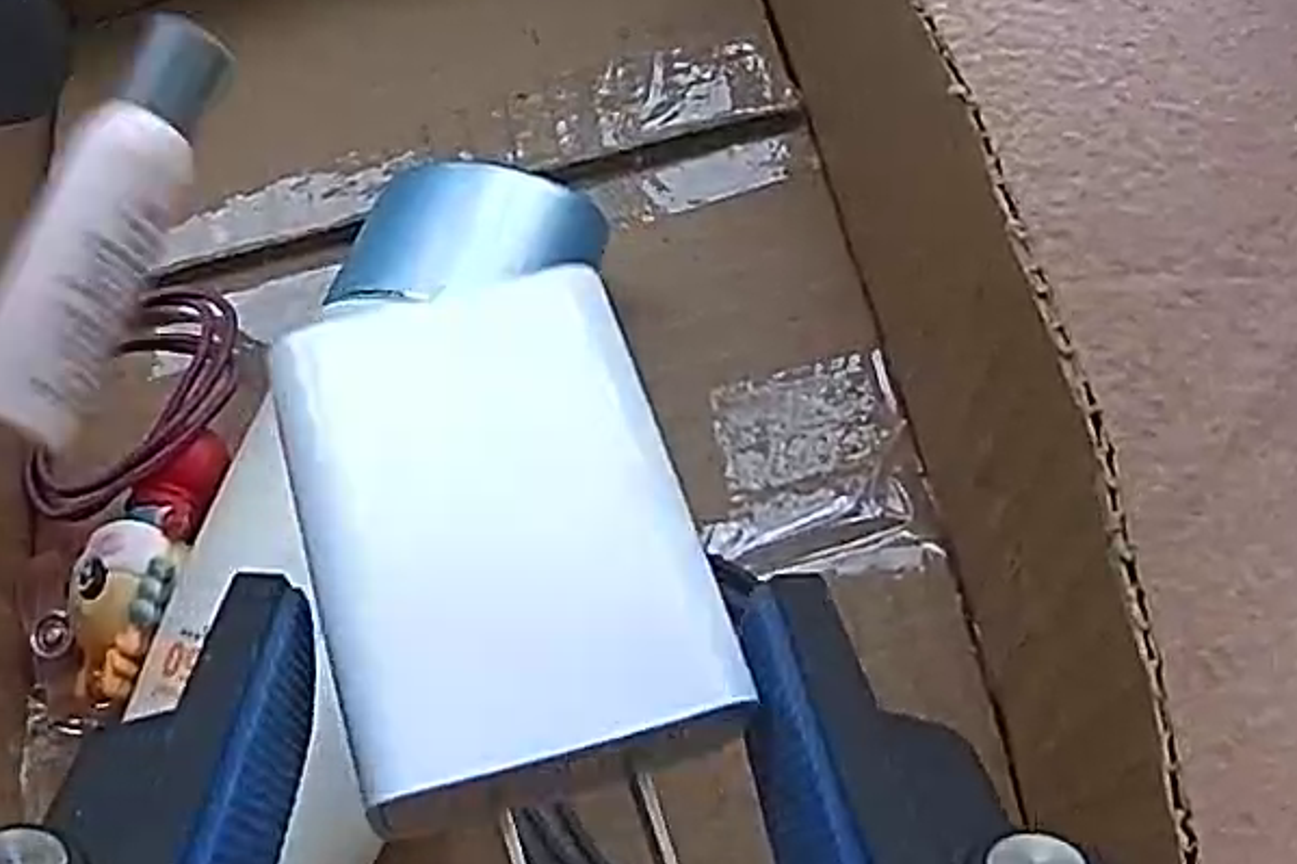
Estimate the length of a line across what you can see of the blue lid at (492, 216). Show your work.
Real size ≈ 3.8 cm
Edges: (354, 244), (586, 198)
Size in pixels = √((586 - 354)² + (244 - 198)²) = 237 px
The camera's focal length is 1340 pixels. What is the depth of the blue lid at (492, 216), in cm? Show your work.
Depth = focal length · real size / size in pixels = 1340 · 3.8 / 237 = 21.5 cm
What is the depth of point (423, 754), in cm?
9.5
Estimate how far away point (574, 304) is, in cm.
11.8
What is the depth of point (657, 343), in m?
0.220
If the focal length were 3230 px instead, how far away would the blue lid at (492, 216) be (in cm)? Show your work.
Depth = focal length · real size / size in pixels = 3230 · 3.8 / 237 = 51.8 cm
